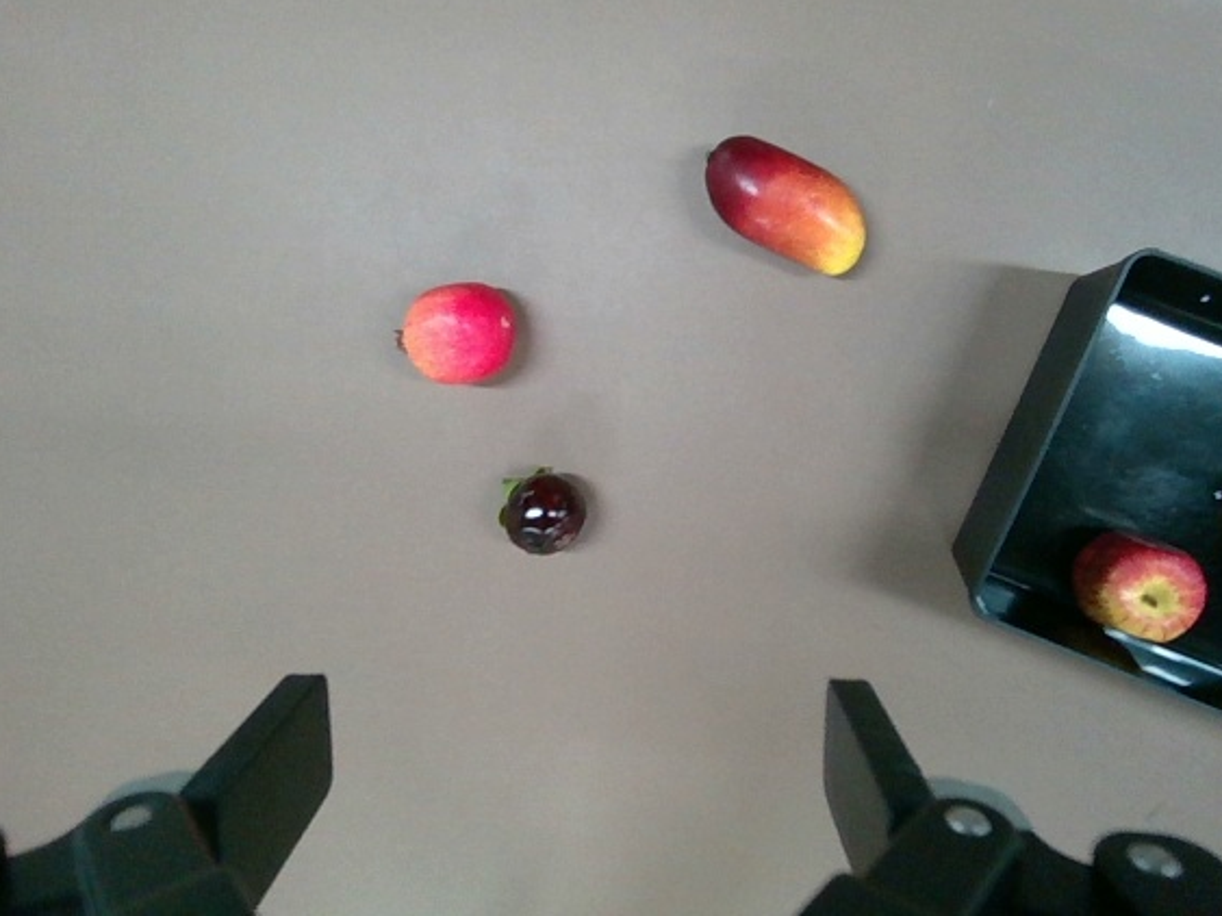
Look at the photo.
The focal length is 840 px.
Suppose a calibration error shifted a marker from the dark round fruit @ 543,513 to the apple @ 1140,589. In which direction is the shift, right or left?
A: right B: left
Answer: A: right
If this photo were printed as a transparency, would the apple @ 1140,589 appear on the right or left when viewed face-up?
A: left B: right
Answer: B: right
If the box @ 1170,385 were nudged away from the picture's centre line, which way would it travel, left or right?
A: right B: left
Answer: A: right
